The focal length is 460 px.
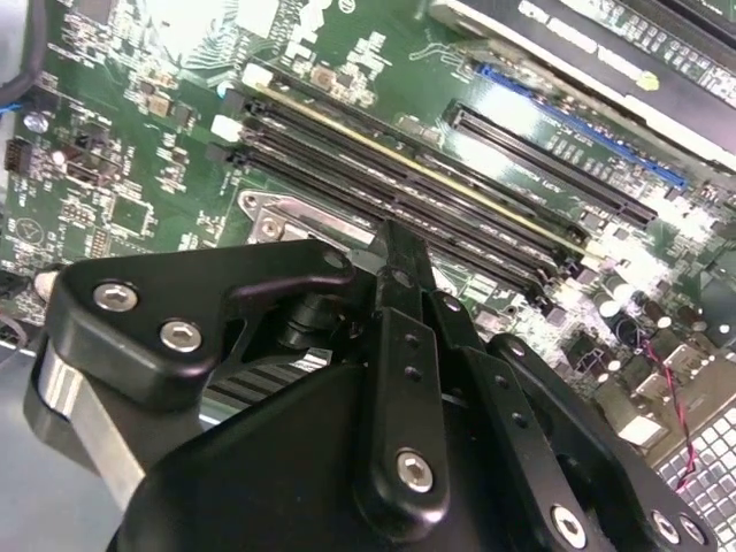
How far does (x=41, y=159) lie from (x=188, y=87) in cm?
7.3

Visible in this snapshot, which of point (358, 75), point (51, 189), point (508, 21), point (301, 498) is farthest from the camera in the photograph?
point (51, 189)

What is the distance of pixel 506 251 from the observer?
7.70 inches

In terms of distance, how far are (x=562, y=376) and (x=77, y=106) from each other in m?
0.249

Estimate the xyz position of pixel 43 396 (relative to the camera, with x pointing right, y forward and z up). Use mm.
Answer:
(-55, 76, -21)

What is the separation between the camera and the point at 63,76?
0.173 meters

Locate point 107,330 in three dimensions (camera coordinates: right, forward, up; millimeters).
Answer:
(-38, 67, -9)

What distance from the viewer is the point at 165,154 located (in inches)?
7.29

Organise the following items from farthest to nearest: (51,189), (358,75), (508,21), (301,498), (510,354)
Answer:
(51,189) > (358,75) > (510,354) > (508,21) > (301,498)

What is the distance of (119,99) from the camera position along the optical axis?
0.176 m

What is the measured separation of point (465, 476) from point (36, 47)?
0.638 feet

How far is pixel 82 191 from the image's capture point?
0.635 ft

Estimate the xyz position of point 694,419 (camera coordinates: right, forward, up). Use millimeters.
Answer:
(142, 195, -64)

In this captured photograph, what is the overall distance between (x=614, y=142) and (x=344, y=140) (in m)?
0.101

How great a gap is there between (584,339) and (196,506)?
0.666 feet

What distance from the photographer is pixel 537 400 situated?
0.358 feet

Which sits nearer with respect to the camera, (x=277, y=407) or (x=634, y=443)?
(x=277, y=407)

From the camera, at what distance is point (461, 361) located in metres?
0.103

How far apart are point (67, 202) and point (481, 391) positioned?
0.193m

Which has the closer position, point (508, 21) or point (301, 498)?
point (301, 498)

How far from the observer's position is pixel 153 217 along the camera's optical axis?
198mm

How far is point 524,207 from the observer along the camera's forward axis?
188 mm

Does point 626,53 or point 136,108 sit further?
point 136,108
